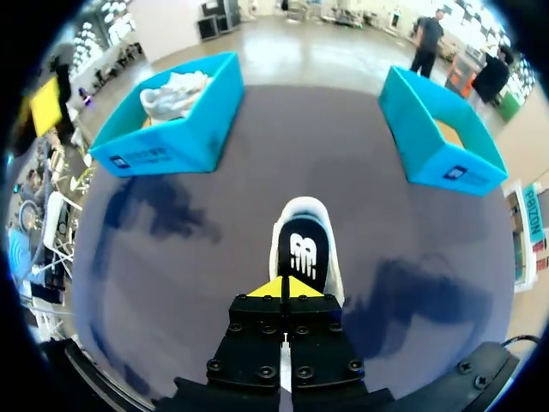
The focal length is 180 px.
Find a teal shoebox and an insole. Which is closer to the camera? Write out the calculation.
Teal shoebox: pixel (185, 145), depth ≈ 25.8 cm
Insole: pixel (304, 248), depth ≈ 19.4 cm
Compare the depths: 19.4 < 25.8
Closer: insole
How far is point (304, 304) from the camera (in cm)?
7.8
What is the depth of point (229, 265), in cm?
27.7
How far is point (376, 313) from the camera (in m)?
0.24
